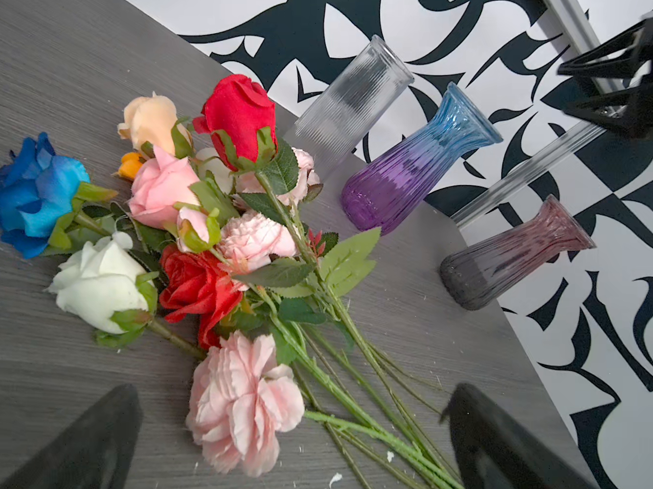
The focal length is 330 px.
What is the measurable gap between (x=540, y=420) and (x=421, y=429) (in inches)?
13.33

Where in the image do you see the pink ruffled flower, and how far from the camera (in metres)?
[247,404], 0.202 metres

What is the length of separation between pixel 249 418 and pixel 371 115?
13.25 inches

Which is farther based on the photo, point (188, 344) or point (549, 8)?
point (549, 8)

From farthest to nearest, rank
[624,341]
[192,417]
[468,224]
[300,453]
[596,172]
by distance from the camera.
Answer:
[468,224] > [596,172] > [624,341] > [300,453] > [192,417]

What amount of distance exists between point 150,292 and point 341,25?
53.9cm

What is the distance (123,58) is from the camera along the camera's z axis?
14.07 inches

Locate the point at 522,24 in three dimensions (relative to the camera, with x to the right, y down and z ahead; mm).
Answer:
(359, -384, 626)

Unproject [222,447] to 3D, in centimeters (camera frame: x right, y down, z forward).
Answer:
(-6.2, 11.2, 19.8)

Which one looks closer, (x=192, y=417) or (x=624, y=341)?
(x=192, y=417)

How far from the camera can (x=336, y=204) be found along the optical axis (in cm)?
53.5

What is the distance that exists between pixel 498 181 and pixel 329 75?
1.874 feet

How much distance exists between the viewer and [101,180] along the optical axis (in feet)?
0.86

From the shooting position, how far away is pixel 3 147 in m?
0.22

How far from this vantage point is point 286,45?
0.56m

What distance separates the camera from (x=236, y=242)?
22.7 cm

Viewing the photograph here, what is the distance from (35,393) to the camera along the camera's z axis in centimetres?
17.1

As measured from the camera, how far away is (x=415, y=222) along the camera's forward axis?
2.445 ft
